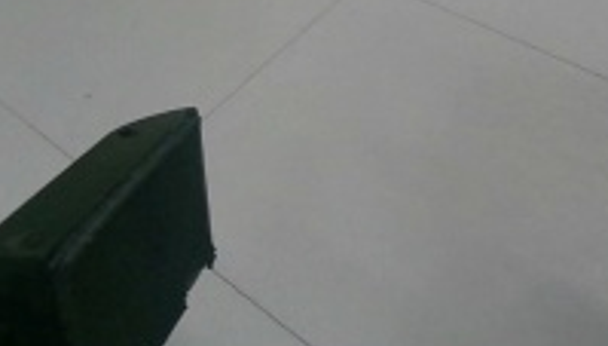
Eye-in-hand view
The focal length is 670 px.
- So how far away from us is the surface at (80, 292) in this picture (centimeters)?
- Approx. 7.3 centimeters.
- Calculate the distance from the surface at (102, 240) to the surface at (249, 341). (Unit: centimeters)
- Approx. 6.9 centimeters.
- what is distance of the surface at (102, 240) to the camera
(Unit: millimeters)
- Approx. 75 millimeters.
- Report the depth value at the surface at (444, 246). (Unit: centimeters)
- Approx. 14.0 centimeters.
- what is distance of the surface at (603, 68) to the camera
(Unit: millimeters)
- Approx. 156 millimeters.
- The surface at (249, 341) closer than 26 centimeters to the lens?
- Yes.
